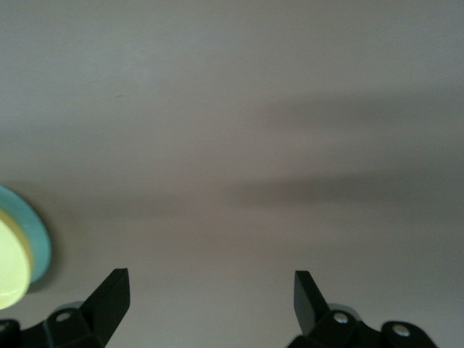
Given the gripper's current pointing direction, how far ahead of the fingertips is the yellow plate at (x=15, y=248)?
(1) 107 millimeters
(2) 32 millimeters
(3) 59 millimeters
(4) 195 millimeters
4

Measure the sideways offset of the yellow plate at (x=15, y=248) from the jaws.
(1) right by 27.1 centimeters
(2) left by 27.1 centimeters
2

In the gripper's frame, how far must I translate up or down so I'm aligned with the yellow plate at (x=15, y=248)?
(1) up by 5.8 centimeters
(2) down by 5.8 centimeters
2

